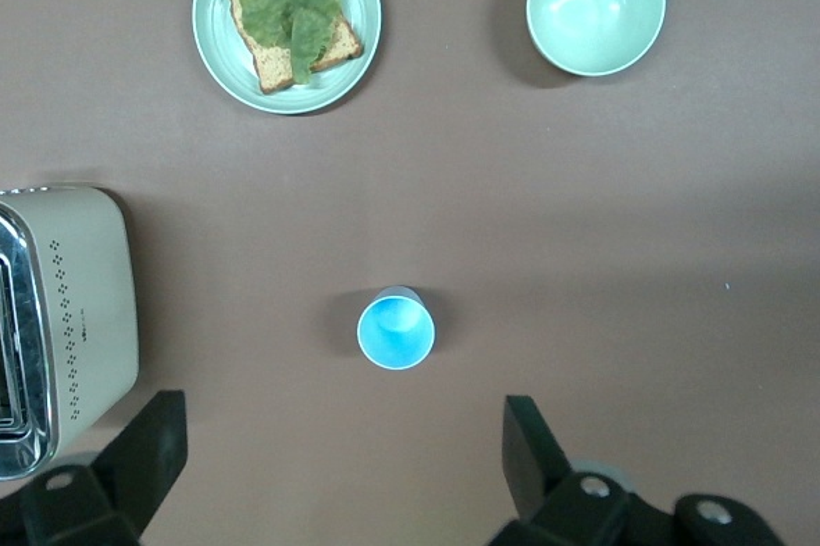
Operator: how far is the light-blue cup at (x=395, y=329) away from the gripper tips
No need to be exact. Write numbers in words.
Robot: forty-four centimetres
